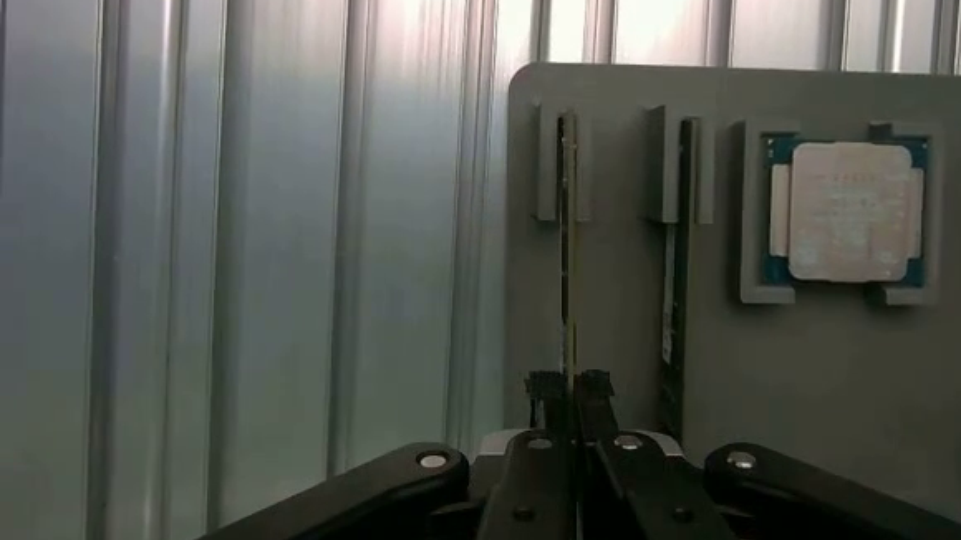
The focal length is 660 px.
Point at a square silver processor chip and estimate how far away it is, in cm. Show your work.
Location: (852, 201)
Opposite edges: (850, 282), (858, 143)
Size in pixels = √((858 - 850)² + (282 - 143)²) = 139 px
True size ≈ 4.3 cm
Depth = focal length · true size / size in pixels = 660 · 4.3 / 139 = 20.4 cm
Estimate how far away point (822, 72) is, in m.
0.215
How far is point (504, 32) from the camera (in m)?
0.217
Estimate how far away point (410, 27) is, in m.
0.217
